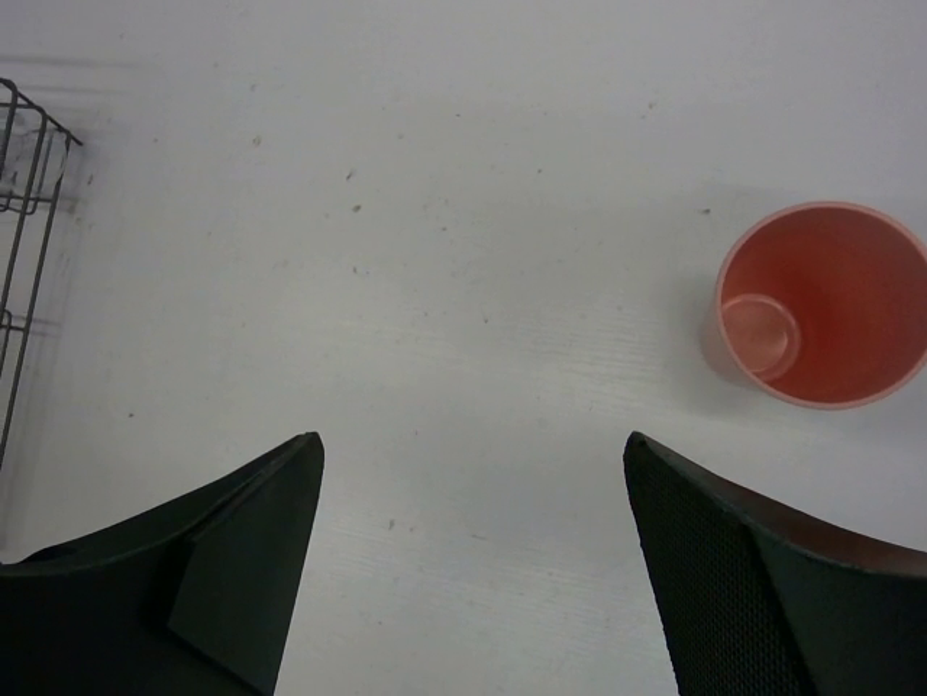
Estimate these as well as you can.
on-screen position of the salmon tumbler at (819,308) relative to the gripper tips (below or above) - Above.
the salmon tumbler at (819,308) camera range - 32.2 cm.
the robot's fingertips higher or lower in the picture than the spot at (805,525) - Higher.
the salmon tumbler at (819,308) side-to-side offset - Right 19.8 cm.
